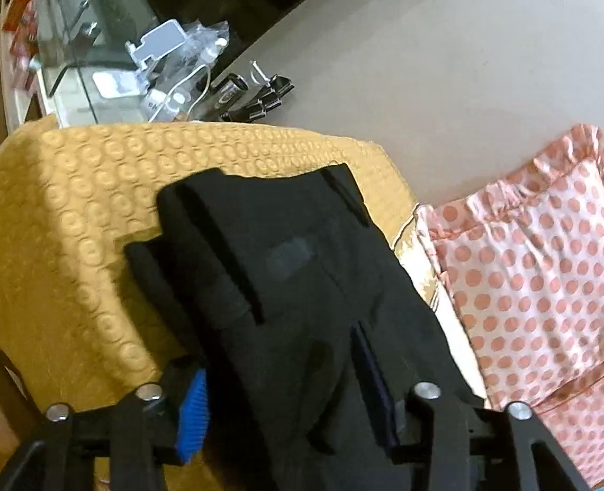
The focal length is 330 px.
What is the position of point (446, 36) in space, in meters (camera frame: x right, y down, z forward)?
(0.296, -0.422, 0.515)

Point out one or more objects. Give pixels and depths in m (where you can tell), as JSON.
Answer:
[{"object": "glass stand", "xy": [80, 10]}, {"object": "mustard quilted cover", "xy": [70, 222], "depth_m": 0.094}]

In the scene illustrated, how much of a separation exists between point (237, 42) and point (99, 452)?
0.64m

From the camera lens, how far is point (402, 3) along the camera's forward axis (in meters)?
0.53

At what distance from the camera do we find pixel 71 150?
0.334 ft

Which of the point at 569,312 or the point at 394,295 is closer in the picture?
the point at 394,295

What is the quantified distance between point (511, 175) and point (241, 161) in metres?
0.56

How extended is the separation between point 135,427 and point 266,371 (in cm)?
5.4

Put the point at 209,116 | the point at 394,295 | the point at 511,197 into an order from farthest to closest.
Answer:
the point at 209,116
the point at 511,197
the point at 394,295

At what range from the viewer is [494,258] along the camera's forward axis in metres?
0.47

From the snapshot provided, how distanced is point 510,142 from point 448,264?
287 mm

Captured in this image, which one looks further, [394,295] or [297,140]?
[297,140]

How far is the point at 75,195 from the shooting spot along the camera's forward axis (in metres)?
0.10

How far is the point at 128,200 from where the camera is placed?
0.384ft

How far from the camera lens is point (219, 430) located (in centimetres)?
10.1

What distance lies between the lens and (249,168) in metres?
0.20

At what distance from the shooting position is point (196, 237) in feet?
0.38

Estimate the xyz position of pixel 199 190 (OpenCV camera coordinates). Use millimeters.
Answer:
(-40, -21, 122)
